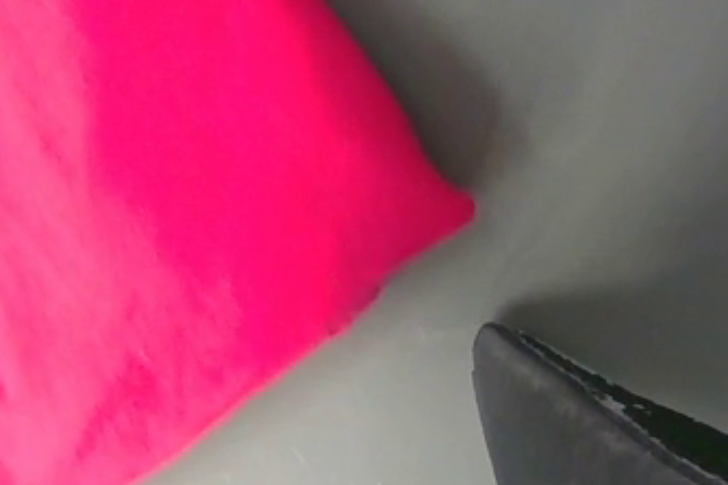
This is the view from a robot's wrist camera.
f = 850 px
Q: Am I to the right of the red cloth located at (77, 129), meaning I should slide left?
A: Yes.
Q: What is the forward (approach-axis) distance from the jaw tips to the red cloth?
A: 4.8 cm.
